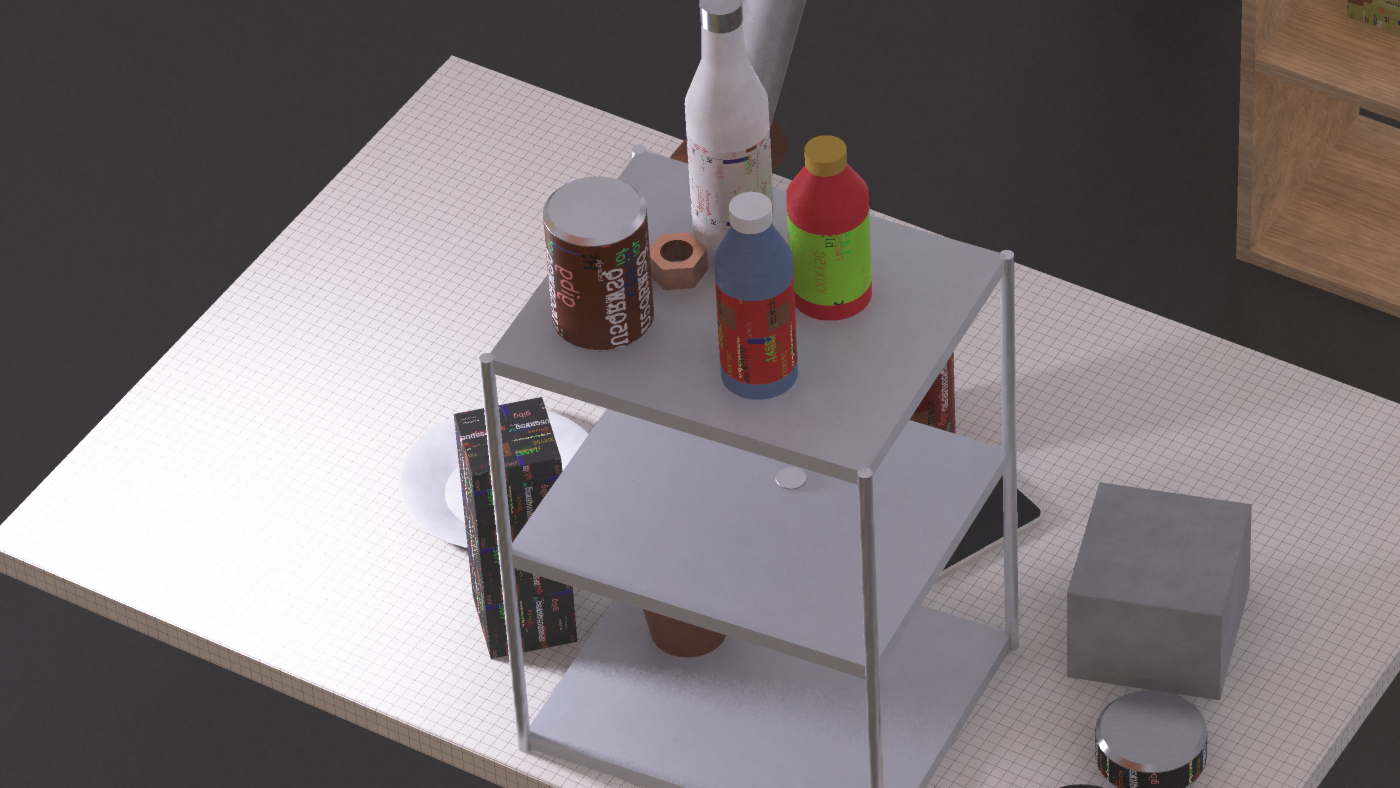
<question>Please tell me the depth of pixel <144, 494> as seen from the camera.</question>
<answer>Estimated at 4.65 meters.</answer>
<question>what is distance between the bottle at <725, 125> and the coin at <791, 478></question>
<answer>Around 0.34 meters, point to point.</answer>
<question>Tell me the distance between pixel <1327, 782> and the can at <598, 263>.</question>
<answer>My estimate is 1.58 meters.</answer>
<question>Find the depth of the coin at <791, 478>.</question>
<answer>It's 4.32 meters away.</answer>
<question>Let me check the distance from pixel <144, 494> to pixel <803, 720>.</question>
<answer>approx 0.60 meters</answer>
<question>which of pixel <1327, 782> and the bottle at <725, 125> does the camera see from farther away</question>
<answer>Pixel <1327, 782>.</answer>
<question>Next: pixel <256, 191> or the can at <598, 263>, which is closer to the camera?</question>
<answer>The can at <598, 263> is closer.</answer>
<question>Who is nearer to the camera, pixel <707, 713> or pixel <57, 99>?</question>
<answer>Pixel <707, 713> is closer to the camera.</answer>
